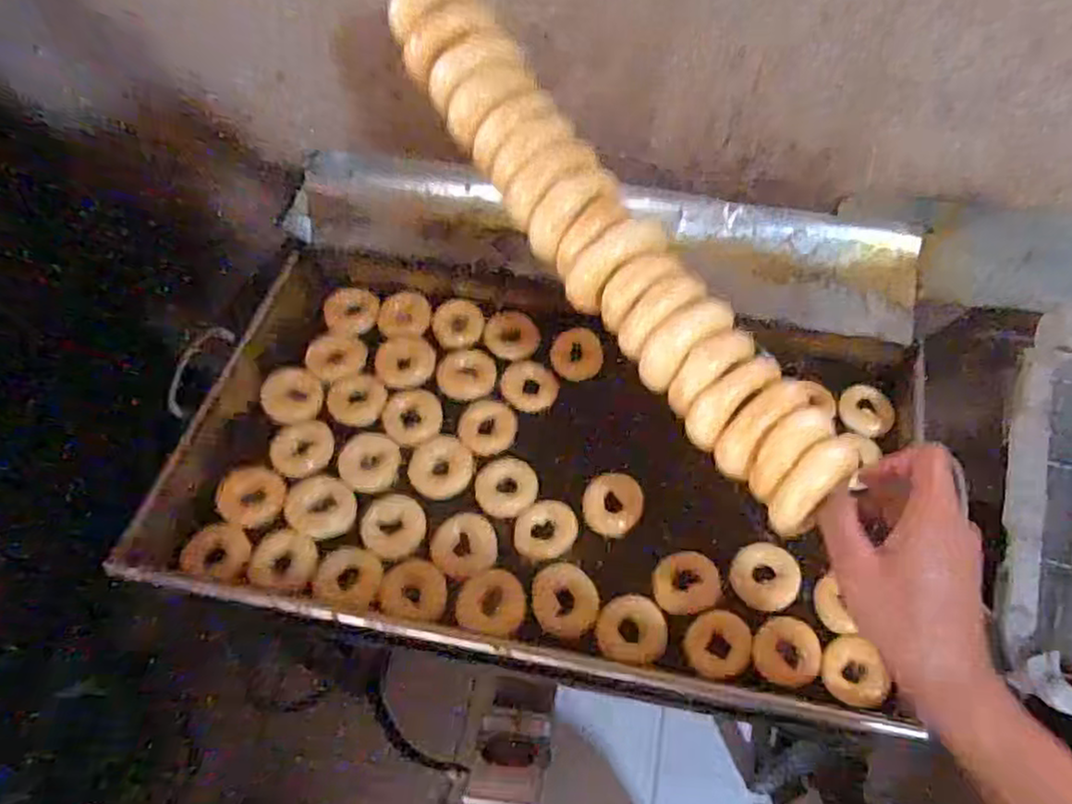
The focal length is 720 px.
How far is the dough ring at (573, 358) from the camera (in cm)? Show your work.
Opposite edges: (576, 327), (576, 382)
Actual span ≈ 7.5 cm
Apparent span = 382 - 327 = 55 px
Depth = focal length × actual span / apparent span = 720 × 7.5 / 55 = 98.2 cm
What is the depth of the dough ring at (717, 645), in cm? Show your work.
Opposite edges: (716, 609), (716, 680)
Actual span ≈ 7.8 cm
Apparent span = 680 - 609 = 71 px
Depth = focal length × actual span / apparent span = 720 × 7.8 / 71 = 79.1 cm
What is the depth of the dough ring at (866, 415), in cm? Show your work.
Opposite edges: (837, 412), (895, 412)
Actual span ≈ 7.6 cm
Apparent span = 895 - 837 = 58 px
Depth = focal length × actual span / apparent span = 720 × 7.6 / 58 = 94.3 cm
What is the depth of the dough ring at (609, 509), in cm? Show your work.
Opposite edges: (613, 472), (612, 538)
Actual span ≈ 7.9 cm
Apparent span = √((613 - 612)² + (538 - 472)²) = 66 px
Depth = focal length × actual span / apparent span = 720 × 7.9 / 66 = 86.2 cm
